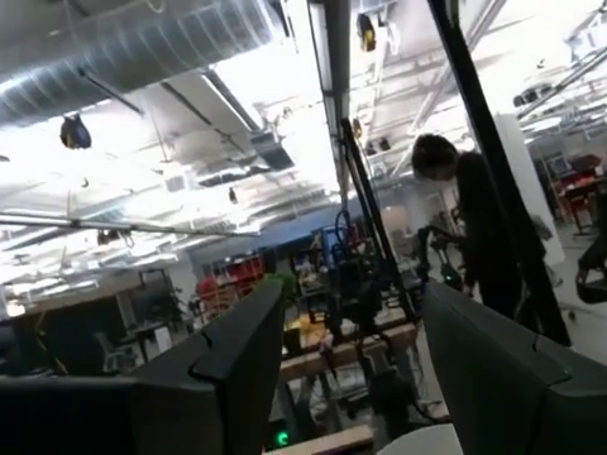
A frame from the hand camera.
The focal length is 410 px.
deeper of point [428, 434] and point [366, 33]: point [366, 33]
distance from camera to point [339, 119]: 3.33 m
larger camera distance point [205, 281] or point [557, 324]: point [205, 281]
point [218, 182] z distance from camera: 5.79 m
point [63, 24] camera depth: 2.55 m
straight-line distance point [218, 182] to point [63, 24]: 3.30 m
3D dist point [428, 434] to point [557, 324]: 0.51 m
